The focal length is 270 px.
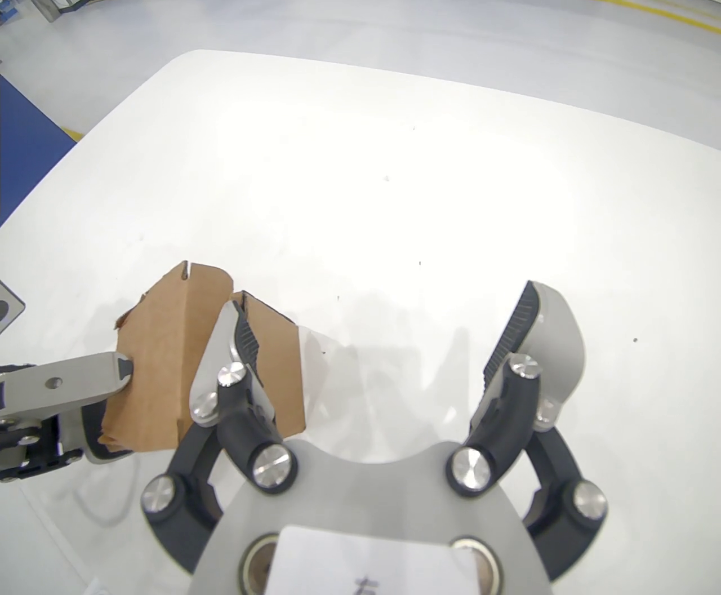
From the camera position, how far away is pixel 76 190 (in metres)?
0.35

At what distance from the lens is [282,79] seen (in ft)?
1.29

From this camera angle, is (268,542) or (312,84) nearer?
(268,542)

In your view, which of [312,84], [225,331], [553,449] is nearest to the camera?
[553,449]

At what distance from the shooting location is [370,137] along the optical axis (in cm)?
31.7

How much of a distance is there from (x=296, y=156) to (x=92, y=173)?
0.32 meters

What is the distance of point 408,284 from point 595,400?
0.15m

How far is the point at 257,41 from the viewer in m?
1.92

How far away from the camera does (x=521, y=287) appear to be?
22.2 cm

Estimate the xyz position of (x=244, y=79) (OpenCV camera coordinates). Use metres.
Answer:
(-0.192, -0.325, 0.409)

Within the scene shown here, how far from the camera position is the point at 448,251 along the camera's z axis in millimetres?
244

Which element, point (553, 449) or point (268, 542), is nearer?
point (268, 542)

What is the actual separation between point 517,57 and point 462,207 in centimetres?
181.5

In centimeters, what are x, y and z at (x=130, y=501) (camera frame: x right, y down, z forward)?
(-18.0, 16.4, 18.6)

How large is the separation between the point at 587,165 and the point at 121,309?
49.0 cm

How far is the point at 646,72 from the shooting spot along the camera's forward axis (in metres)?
1.27

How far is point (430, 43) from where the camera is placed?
5.228 ft

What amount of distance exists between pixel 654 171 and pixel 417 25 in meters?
2.16

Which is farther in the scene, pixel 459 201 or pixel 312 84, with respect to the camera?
pixel 312 84

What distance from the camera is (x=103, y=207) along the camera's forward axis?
1.069 feet

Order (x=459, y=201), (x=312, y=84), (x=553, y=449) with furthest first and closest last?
(x=312, y=84) → (x=459, y=201) → (x=553, y=449)

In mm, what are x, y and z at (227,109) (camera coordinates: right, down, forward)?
(-203, -256, 379)

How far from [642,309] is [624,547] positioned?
0.535ft
